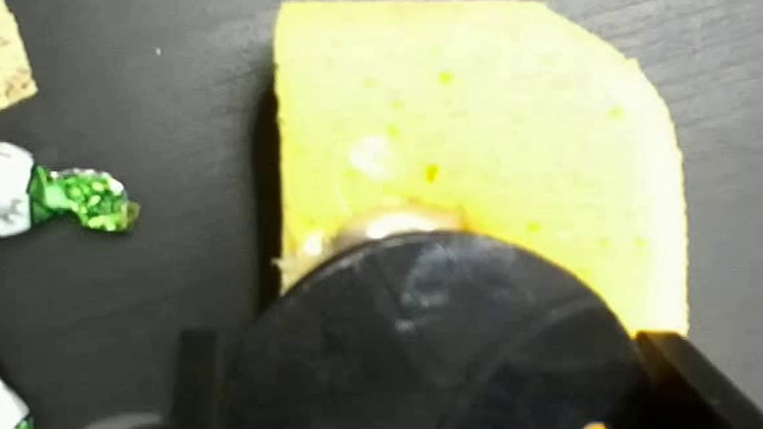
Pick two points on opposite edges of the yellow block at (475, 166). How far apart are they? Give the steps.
Actual span: about 7.5 cm
Endpoints: (282, 166), (680, 166)
Span in the image = 680 - 282 = 398 px
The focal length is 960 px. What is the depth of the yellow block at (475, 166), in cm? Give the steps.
Depth = focal length * actual span / span in the image = 960 * 7.5 / 398 = 18.1 cm
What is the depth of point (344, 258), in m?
0.151
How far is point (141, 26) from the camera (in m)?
0.223
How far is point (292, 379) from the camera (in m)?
0.151
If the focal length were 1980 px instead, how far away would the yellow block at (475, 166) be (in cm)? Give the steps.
Depth = focal length * actual span / span in the image = 1980 * 7.5 / 398 = 37.3 cm
